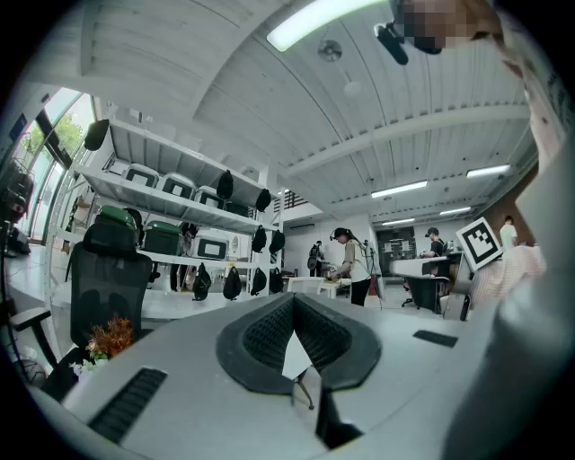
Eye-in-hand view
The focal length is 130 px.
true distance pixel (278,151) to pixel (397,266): 2.46 metres
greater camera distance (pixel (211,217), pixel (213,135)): pixel (213,135)
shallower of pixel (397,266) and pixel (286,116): pixel (397,266)
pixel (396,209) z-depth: 4.13 metres
